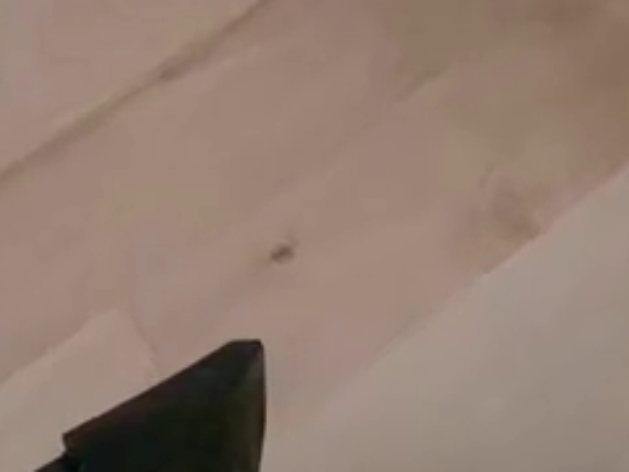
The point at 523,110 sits 20.7 centimetres from the camera.
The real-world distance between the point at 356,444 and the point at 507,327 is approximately 4.3 centimetres.
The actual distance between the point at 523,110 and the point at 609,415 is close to 7.7 centimetres.
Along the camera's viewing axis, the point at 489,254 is 19.5 centimetres out.
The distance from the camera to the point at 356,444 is 18.4 centimetres.
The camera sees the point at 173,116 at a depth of 22.1 centimetres.
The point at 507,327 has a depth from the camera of 18.9 centimetres.
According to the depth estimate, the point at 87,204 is 21.5 centimetres from the camera.
